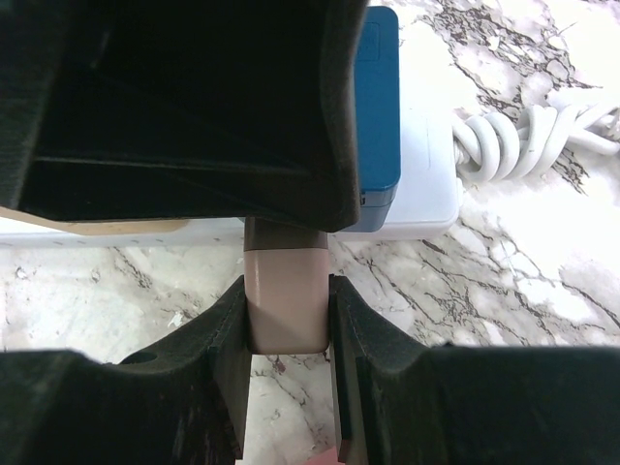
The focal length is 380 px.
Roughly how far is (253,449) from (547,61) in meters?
0.25

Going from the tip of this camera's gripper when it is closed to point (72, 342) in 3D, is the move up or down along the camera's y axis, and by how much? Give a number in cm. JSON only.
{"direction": "down", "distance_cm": 3.7}

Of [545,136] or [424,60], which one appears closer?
[545,136]

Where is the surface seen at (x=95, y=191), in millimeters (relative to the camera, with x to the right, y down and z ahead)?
(-40, -8, 70)

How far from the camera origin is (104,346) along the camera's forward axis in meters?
0.19

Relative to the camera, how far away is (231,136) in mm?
66

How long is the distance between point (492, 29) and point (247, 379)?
0.708ft

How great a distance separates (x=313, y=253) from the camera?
0.399 feet

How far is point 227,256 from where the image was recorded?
196 mm

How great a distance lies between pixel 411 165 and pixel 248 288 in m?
0.09

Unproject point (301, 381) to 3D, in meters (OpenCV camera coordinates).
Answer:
(-0.005, 0.069, 0.180)

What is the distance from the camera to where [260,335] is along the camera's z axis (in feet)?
0.39

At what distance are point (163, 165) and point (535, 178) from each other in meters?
0.18

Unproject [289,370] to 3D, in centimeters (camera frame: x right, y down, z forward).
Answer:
(-1.1, 6.5, 18.2)

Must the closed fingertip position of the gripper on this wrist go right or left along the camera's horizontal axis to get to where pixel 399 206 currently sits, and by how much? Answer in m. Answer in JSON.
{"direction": "right", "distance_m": 0.042}

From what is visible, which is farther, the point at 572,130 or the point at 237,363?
the point at 572,130

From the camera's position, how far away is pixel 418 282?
183 mm

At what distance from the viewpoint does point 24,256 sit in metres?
0.21

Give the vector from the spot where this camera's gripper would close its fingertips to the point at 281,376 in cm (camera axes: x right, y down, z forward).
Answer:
(-0.9, 4.8, 3.2)

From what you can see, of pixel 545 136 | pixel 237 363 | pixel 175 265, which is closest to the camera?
pixel 237 363

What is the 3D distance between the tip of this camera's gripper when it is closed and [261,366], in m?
0.06

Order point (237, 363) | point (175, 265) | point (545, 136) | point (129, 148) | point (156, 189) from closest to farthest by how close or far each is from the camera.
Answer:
point (129, 148), point (156, 189), point (237, 363), point (545, 136), point (175, 265)

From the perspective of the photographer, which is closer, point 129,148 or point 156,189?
point 129,148

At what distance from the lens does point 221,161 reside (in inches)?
2.65

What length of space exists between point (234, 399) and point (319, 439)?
0.300 feet

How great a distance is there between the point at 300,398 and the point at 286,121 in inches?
5.95

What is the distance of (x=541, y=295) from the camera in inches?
6.92
